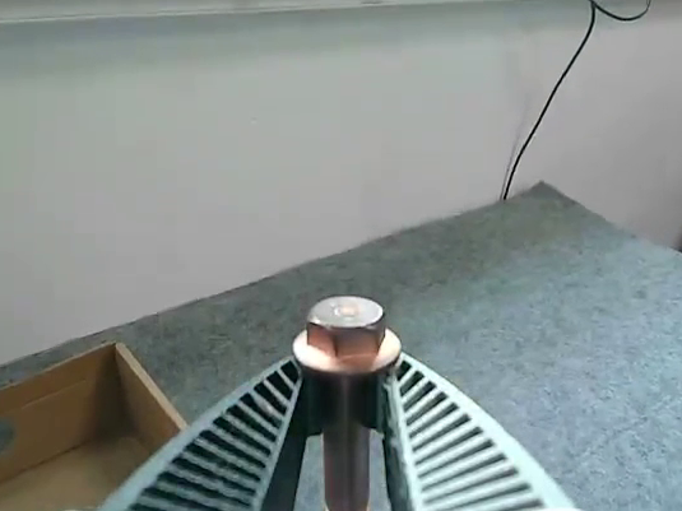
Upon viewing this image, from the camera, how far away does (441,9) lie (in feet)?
1.701

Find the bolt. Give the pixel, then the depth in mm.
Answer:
(346, 331), 115 mm

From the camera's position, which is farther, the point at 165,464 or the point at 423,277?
the point at 423,277

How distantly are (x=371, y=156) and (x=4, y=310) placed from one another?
32.6 centimetres

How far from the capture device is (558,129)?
70.5 centimetres

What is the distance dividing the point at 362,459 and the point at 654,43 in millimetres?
797

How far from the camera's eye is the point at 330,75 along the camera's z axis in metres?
0.483

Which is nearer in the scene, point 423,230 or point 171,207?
point 171,207

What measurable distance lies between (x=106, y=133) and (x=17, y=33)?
7.7 centimetres

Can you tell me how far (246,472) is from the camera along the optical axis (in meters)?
0.091

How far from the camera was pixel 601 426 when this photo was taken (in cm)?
39.1

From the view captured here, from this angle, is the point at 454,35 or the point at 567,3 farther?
the point at 567,3

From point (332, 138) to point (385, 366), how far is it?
0.417 m

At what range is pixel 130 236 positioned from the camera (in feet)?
1.457

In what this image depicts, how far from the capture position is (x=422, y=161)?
591mm

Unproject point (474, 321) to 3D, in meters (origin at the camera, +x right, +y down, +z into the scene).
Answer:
(0.116, 0.057, 0.494)

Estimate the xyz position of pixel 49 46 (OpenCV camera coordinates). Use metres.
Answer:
(-0.176, -0.126, 0.358)

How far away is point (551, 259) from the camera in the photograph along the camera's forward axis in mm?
590
